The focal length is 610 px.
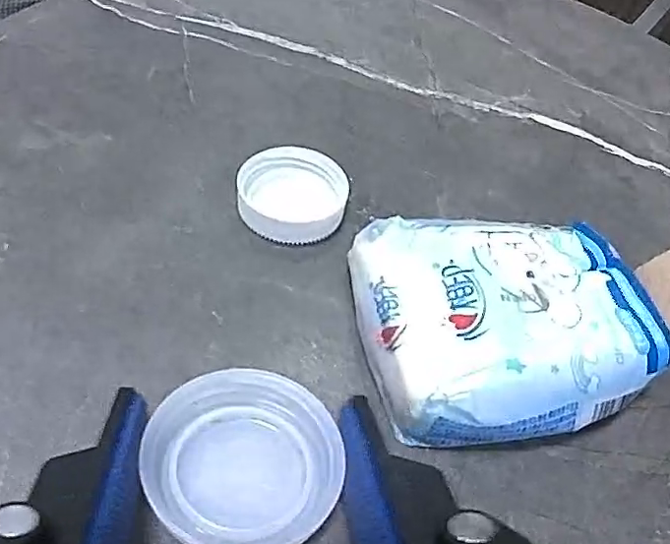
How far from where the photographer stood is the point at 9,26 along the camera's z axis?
22.5 centimetres

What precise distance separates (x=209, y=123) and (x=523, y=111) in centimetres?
12.4

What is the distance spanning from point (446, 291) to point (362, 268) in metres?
0.023

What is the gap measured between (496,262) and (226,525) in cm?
8.5

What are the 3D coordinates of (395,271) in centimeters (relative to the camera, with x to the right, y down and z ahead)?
(1.4, 0.0, 14.1)

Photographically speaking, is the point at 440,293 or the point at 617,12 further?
the point at 617,12

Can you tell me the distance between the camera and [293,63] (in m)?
0.226

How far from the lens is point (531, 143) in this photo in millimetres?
215

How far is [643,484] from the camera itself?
132mm

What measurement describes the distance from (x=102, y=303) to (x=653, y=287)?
0.145 meters

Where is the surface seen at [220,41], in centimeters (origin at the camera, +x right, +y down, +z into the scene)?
(-4.5, -9.4, 23.2)

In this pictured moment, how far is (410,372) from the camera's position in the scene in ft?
0.410

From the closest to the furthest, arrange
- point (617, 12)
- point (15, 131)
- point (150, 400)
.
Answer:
point (150, 400)
point (15, 131)
point (617, 12)

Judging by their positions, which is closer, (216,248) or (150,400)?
(150,400)

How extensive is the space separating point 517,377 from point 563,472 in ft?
0.108

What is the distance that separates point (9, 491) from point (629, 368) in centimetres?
13.9

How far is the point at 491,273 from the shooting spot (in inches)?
5.48

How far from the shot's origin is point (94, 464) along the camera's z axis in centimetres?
9.0

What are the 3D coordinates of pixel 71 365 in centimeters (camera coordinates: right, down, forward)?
(-6.1, 2.2, 13.1)

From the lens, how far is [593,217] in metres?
0.194

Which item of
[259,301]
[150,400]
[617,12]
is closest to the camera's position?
[150,400]

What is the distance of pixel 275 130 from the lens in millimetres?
197

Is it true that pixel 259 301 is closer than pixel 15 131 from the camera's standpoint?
Yes
